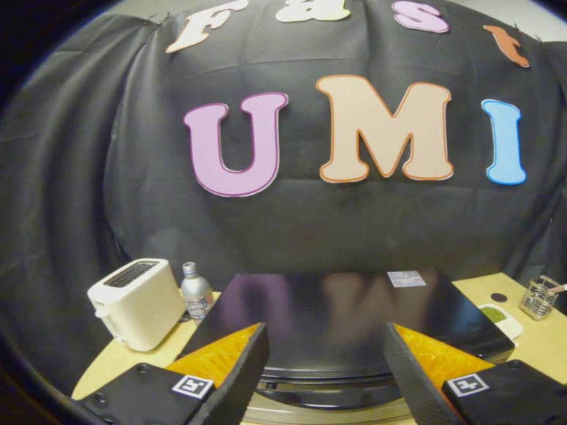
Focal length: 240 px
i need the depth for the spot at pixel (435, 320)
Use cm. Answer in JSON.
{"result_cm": 19.0}

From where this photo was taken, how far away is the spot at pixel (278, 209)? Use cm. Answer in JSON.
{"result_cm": 62.0}

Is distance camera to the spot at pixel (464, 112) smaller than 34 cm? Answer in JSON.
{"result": false}

